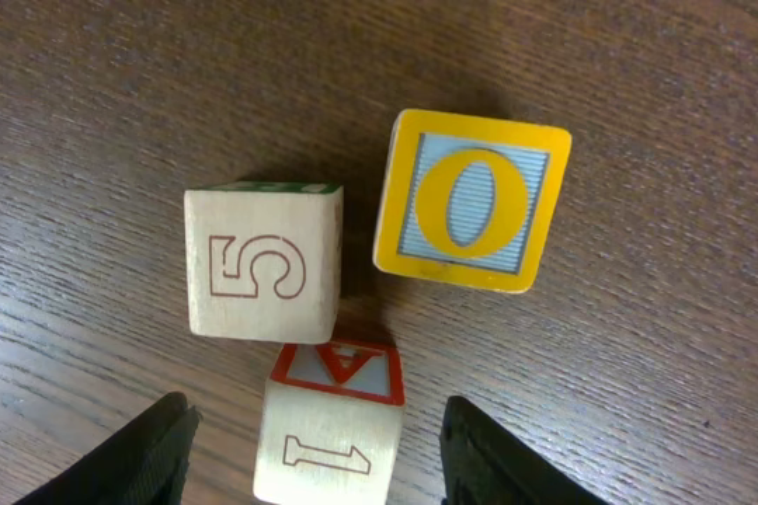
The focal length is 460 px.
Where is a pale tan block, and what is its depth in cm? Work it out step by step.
Location: (263, 225)
Edge pixels: (186, 259), (339, 264)
Size in the image = √((339 - 186)² + (264 - 259)²) = 153 px
Real size ≈ 3.2 cm
Distance = focal length · real size / size in the image = 460 · 3.2 / 153 = 9.6 cm
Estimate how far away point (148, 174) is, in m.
0.124
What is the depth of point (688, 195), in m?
0.108
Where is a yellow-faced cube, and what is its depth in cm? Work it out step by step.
Location: (475, 170)
Edge pixels: (457, 284), (485, 118)
Size in the image = √((485 - 457)² + (284 - 118)²) = 168 px
Real size ≈ 3.1 cm
Distance = focal length · real size / size in the image = 460 · 3.1 / 168 = 8.5 cm
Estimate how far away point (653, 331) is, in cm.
11.5
